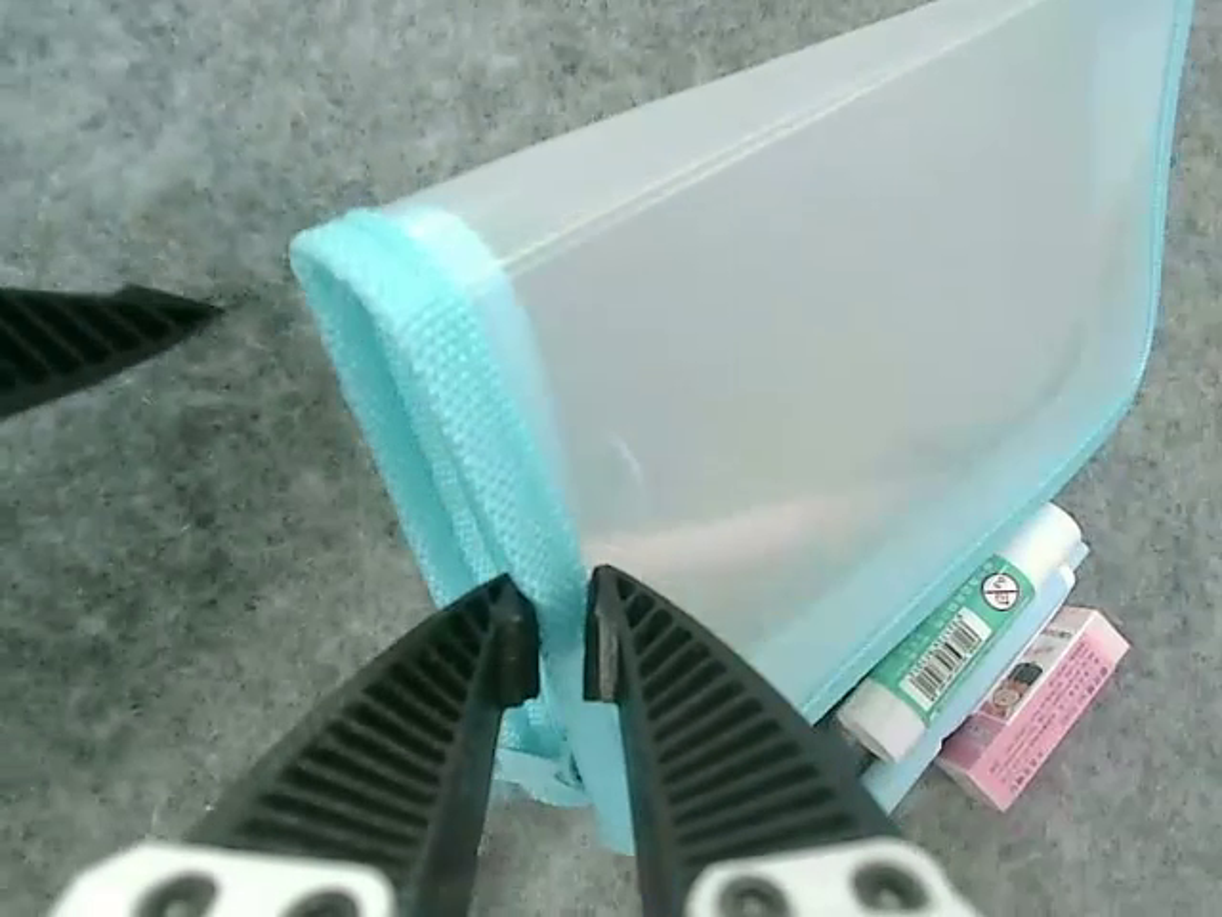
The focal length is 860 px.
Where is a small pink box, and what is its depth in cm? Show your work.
Pixel: (1041, 702)
Edges: (965, 788), (1108, 624)
Apparent size = √((1108 − 965)² + (788 − 624)²) = 218 px
True size ≈ 6.0 cm
Depth = focal length × true size / apparent size = 860 × 6.0 / 218 = 23.7 cm
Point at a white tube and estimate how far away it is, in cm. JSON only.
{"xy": [957, 640], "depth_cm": 22.8}
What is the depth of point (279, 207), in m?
0.21
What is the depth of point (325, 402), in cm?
20.7
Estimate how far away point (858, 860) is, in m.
0.07
